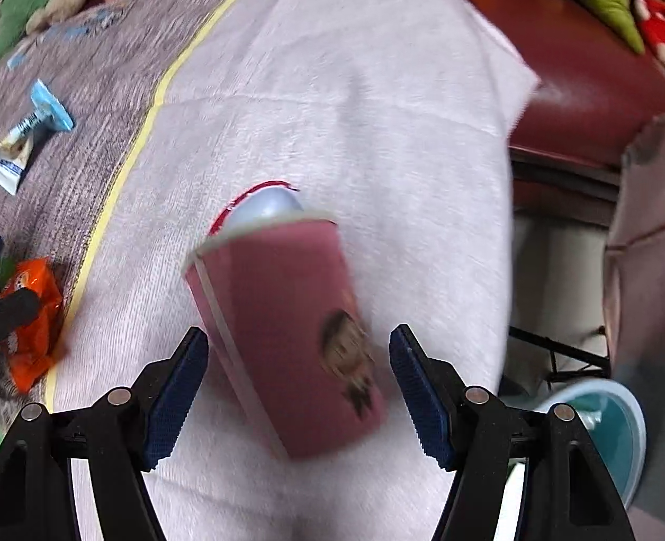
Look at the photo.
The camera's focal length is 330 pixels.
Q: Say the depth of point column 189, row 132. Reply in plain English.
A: Its depth is about 7.7 in.
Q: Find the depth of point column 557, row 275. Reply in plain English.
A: The depth is 25.5 in.
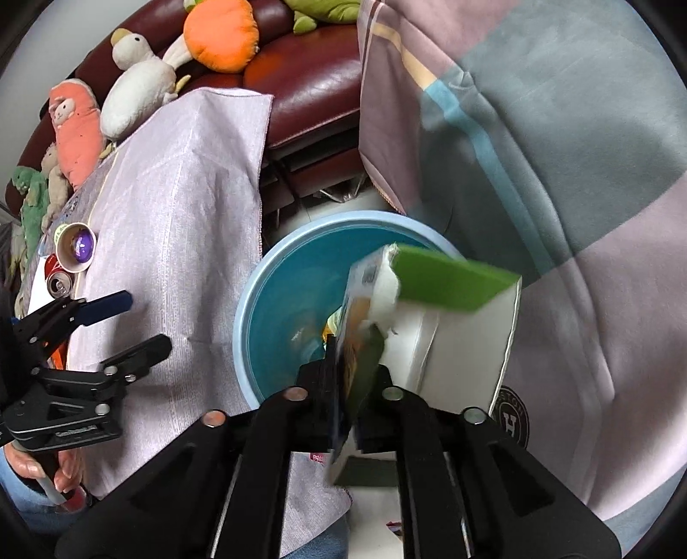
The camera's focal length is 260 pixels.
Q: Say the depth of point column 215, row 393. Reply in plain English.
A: Its depth is about 8.1 in.
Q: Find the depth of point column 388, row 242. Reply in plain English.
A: The depth is 10.5 in.
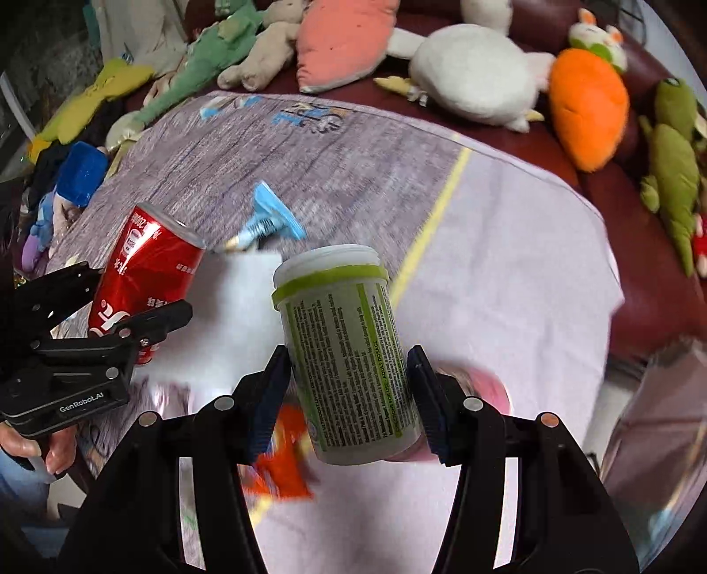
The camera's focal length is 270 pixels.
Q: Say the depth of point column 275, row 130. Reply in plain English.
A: Its depth is about 14.4 in.
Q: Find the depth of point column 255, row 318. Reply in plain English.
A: The depth is 9.5 in.
